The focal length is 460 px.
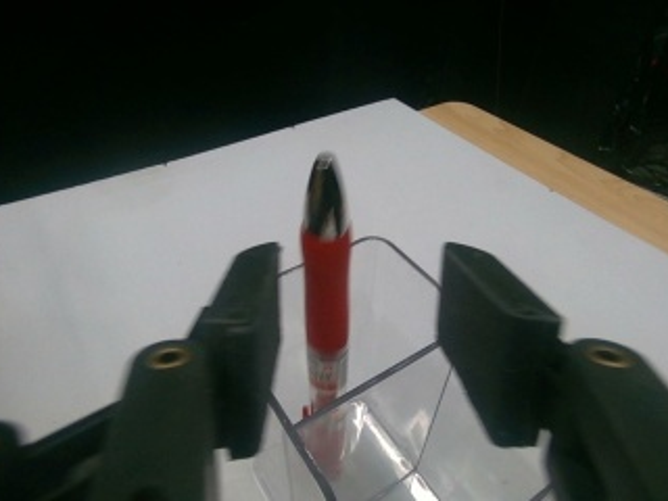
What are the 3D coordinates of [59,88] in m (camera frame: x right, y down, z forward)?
(-0.442, -0.261, 0.706)

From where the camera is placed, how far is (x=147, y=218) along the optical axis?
33.0 centimetres

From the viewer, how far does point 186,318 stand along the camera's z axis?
0.852 ft

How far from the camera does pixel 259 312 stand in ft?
0.252

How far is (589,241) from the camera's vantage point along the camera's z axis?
0.324 meters

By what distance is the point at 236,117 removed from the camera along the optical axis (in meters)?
0.982

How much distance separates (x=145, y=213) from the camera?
332 mm

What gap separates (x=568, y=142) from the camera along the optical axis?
1.462 meters

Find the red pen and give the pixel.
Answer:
(326, 282)

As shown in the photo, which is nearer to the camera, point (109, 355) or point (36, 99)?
point (109, 355)

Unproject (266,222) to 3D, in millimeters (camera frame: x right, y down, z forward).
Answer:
(-50, -21, 330)

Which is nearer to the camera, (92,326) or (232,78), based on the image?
(92,326)

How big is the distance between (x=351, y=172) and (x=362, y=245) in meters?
0.239

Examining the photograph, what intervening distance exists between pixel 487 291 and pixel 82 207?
337 mm

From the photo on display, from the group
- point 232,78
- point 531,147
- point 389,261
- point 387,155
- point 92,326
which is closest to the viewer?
point 389,261

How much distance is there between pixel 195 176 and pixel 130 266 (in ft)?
0.370

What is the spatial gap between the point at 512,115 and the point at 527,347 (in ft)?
5.058

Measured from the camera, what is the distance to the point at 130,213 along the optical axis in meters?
0.331
